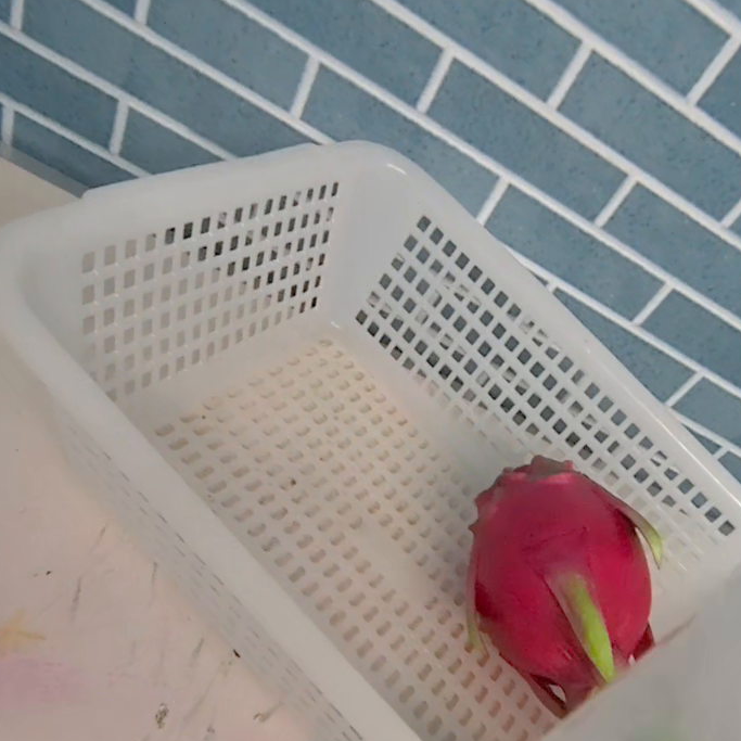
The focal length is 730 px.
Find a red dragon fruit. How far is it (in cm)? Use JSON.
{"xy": [561, 575], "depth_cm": 33.5}
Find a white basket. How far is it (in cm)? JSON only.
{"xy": [301, 358], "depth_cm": 43.3}
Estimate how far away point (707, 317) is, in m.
0.477
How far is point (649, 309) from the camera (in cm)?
47.6
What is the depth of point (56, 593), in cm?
30.2
